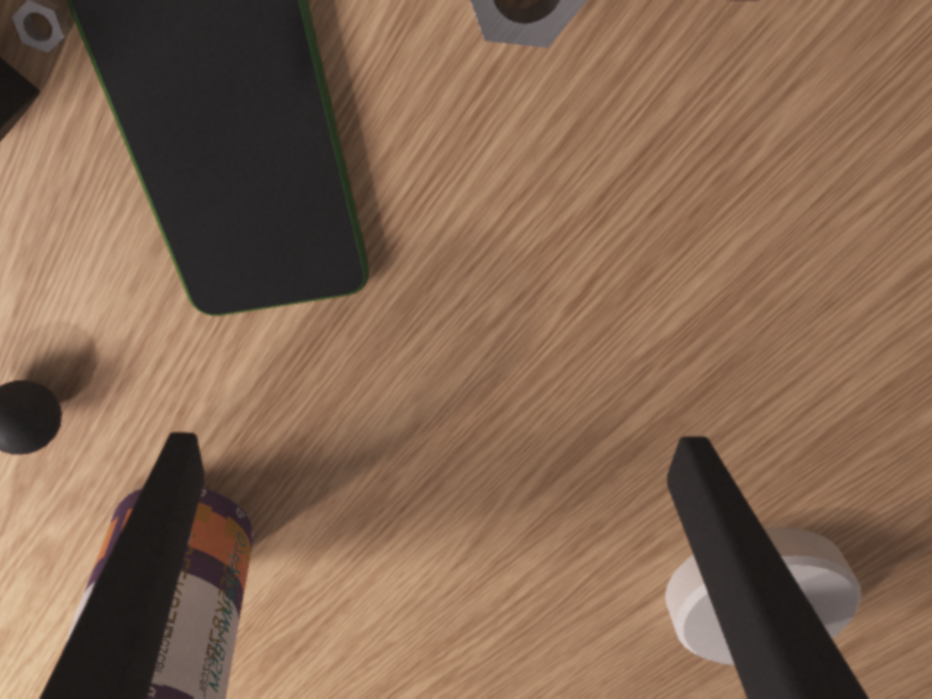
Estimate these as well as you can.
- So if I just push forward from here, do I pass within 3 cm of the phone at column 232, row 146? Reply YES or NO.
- NO
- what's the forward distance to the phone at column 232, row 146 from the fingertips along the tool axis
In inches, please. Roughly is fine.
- 5 in
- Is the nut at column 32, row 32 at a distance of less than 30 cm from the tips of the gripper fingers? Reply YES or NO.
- YES
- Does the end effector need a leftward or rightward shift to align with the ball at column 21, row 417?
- left
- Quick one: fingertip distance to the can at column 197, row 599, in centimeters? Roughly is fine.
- 19 cm
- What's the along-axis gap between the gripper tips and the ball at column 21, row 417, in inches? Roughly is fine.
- 4 in
